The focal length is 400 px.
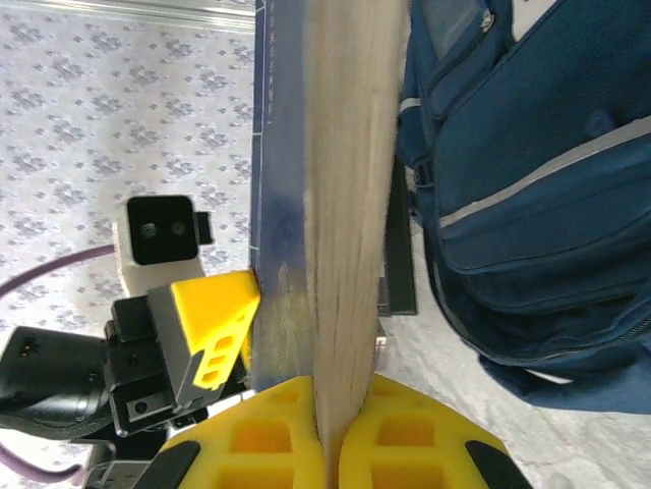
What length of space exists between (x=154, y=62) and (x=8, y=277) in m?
0.472

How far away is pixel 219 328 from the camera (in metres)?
0.170

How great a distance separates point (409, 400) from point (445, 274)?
1.097 feet

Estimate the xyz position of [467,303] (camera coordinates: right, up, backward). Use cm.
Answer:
(12.9, -5.3, -36.3)

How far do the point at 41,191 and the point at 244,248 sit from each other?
0.376m

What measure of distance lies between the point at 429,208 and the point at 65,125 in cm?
68.4

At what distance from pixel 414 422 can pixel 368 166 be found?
1.79 inches

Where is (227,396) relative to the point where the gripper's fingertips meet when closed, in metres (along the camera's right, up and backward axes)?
(-0.057, -0.049, -0.127)

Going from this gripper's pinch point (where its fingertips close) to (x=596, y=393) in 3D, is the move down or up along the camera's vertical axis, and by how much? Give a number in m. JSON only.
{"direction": "down", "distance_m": 0.050}

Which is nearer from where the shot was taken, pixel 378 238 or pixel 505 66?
pixel 378 238

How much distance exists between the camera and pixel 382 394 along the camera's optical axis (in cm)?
7.9

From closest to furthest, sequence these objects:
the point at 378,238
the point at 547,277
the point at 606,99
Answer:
the point at 378,238 → the point at 606,99 → the point at 547,277

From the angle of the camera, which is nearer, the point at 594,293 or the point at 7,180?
the point at 594,293

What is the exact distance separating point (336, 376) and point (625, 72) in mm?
230

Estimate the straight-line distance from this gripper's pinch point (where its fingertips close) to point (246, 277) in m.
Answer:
0.093

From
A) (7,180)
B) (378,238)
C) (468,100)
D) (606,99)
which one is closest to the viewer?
(378,238)

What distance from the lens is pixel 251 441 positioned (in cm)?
7.1

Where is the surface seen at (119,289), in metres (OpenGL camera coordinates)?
(-0.384, -0.083, -0.731)

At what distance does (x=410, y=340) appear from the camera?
1.968ft

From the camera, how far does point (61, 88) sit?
72.0 cm

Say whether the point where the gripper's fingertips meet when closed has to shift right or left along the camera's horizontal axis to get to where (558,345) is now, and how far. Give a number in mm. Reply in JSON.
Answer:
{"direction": "right", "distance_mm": 138}

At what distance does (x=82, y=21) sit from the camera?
2.387 feet

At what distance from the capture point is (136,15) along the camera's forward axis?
743mm

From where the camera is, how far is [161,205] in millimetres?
242

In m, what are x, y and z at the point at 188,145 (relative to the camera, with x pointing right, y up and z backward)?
(-0.271, 0.195, -0.776)

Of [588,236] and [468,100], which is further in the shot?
[468,100]

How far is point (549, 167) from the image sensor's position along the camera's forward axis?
0.819 ft
